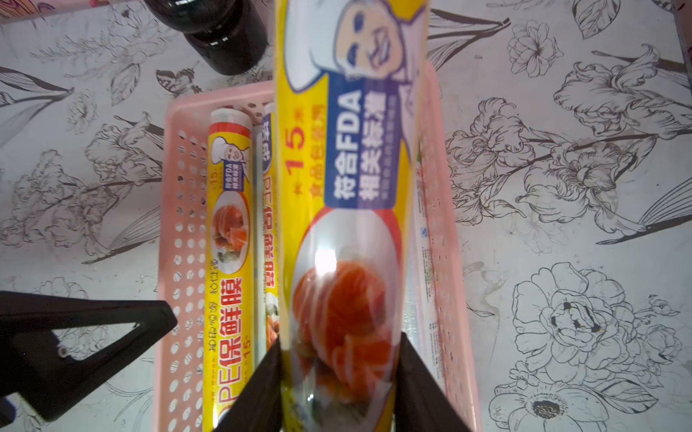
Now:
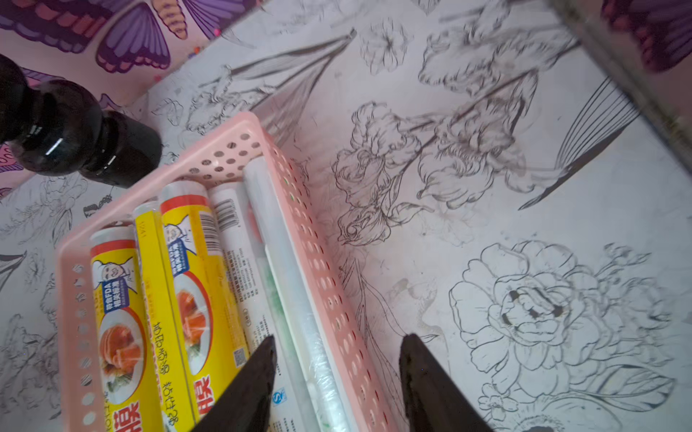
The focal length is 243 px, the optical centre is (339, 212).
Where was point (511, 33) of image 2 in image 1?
[650, 94]
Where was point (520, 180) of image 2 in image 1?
[607, 221]
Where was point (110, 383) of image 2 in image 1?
[221, 254]
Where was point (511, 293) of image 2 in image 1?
[565, 303]
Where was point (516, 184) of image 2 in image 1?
[602, 223]
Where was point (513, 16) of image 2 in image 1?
[656, 79]
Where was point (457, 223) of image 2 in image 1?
[542, 234]
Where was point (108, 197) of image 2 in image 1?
[190, 71]
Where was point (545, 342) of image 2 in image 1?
[577, 347]
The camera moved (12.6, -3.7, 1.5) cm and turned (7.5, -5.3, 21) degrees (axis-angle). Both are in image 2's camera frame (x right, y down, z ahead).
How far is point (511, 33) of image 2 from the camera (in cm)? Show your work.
In image 1: (650, 94)
Lens distortion: small, but non-square pixels can throw off triangulation
Estimated depth ≈ 22.8 cm
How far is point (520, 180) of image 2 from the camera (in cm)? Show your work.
In image 1: (607, 221)
Lens distortion: small
With the camera's turn undone = (607, 221) rotated by (-7.5, 5.3, -21) degrees = (647, 144)
Shift in x = 647 − 520 = 127 px
Pixels from centre = 647 − 339 = 308 px
Depth = (focal length × move right − pixels from centre × move ahead) ÷ shift = (243 × 12.6 − 308 × 1.5) ÷ 127 = (3061.8 − 462) ÷ 127 = 2599.8 ÷ 127 = 20.5 cm
